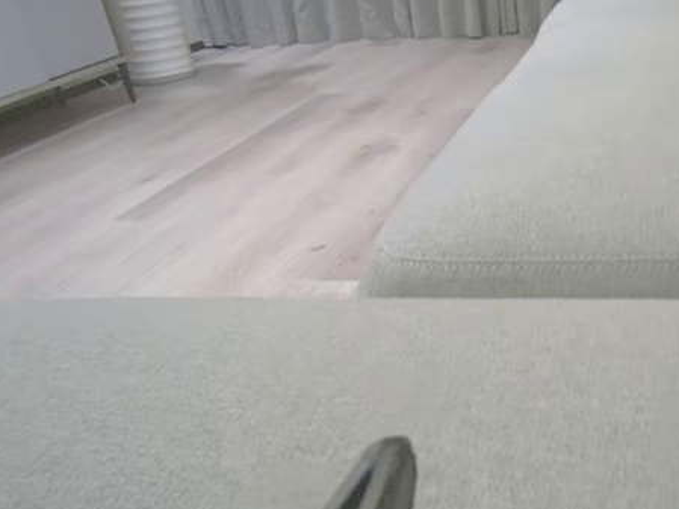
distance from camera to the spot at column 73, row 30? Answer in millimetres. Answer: 3001 millimetres.
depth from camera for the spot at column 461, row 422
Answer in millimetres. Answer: 315 millimetres.
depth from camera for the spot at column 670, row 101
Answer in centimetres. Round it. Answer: 79 centimetres.
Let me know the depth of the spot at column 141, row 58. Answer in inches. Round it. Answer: 137 inches.
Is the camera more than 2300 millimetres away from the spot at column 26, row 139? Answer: Yes.
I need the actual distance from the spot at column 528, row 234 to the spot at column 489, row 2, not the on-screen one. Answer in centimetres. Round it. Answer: 335 centimetres.
